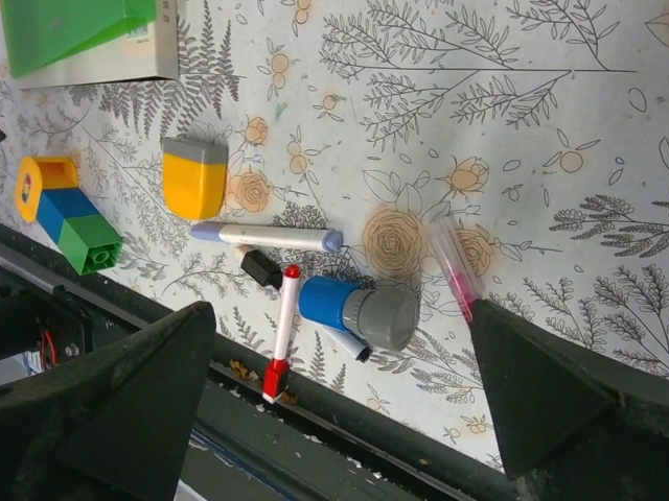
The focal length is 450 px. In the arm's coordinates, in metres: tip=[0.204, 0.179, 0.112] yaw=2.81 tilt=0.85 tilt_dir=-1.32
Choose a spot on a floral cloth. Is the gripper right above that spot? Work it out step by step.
Floral cloth: pixel (562, 122)
Spot straight below the gripper: (446, 258)
Offset right in the picture ≈ 0.048 m
Offset up in the picture ≈ 0.065 m
Picture right, in the arm's axes = (cos(yaw), sin(yaw)) = (cos(2.81), sin(2.81)) = (-0.946, 0.326)
Picture up, in the arm's axes = (-sin(yaw), cos(yaw)) = (-0.326, -0.946)
Move = offset right × picture right + offset up × picture up = 0.048 × (-0.946, 0.326) + 0.065 × (-0.326, -0.946) = (-0.067, -0.046) m
Goal = tip + move = (0.204, 0.179) + (-0.067, -0.046) = (0.137, 0.133) m
Length of the move = √((-0.067)² + (-0.046)²) = 0.081 m
Lined up (within 0.02 m)? 0.081 ≥ 0.02, so no
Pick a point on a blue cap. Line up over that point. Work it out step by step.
Blue cap: pixel (205, 230)
Spot straight below the gripper: (446, 258)
Offset right in the picture ≈ -0.173 m
Offset up in the picture ≈ 0.004 m
Picture right, in the arm's axes = (cos(yaw), sin(yaw)) = (cos(2.81), sin(2.81)) = (-0.946, 0.326)
Picture up, in the arm's axes = (-sin(yaw), cos(yaw)) = (-0.326, -0.946)
Move = offset right × picture right + offset up × picture up = -0.173 × (-0.946, 0.326) + 0.004 × (-0.326, -0.946) = (0.162, -0.060) m
Goal = tip + move = (0.204, 0.179) + (0.162, -0.060) = (0.366, 0.119) m
Length of the move = √(0.162² + (-0.060)²) = 0.173 m
Lined up to begin with (within 0.02 m)? 0.173 ≥ 0.02, so no
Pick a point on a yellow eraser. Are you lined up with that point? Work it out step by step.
Yellow eraser: pixel (193, 174)
Spot straight below the gripper: (446, 258)
Offset right in the picture ≈ -0.168 m
Offset up in the picture ≈ 0.043 m
Picture right, in the arm's axes = (cos(yaw), sin(yaw)) = (cos(2.81), sin(2.81)) = (-0.946, 0.326)
Picture up, in the arm's axes = (-sin(yaw), cos(yaw)) = (-0.326, -0.946)
Move = offset right × picture right + offset up × picture up = -0.168 × (-0.946, 0.326) + 0.043 × (-0.326, -0.946) = (0.145, -0.095) m
Goal = tip + move = (0.204, 0.179) + (0.145, -0.095) = (0.349, 0.084) m
Length of the move = √(0.145² + (-0.095)²) = 0.173 m
Lined up (within 0.02 m)? 0.173 ≥ 0.02, so no
